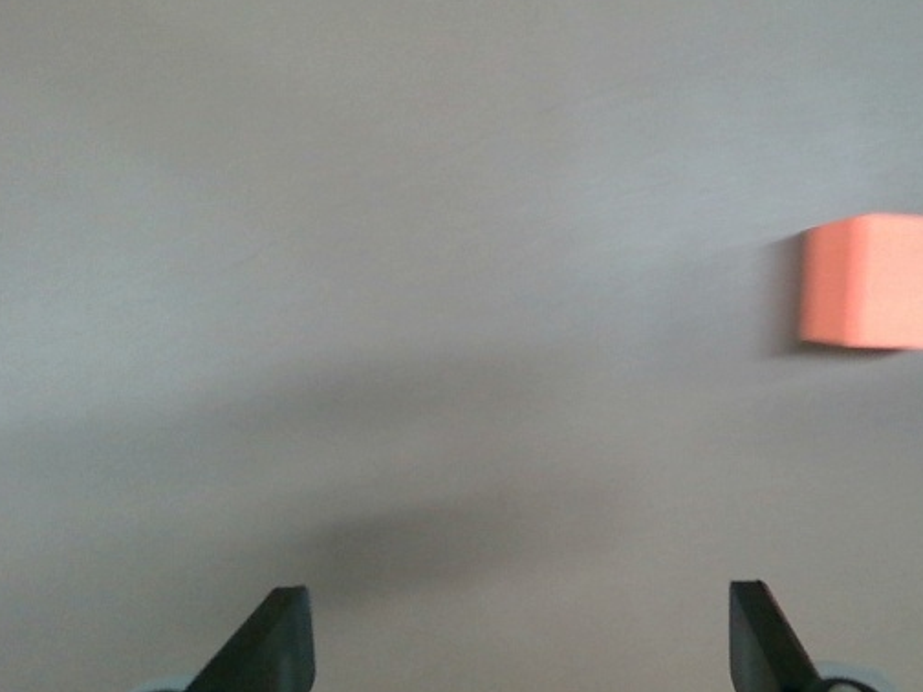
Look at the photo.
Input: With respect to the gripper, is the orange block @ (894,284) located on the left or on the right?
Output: right
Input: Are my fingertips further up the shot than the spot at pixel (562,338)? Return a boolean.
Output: false
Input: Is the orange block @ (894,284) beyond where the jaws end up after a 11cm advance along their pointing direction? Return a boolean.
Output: true
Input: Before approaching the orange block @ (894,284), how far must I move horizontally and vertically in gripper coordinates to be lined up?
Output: 15.8cm right and 6.4cm up
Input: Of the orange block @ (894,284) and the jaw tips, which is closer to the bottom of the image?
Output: the jaw tips
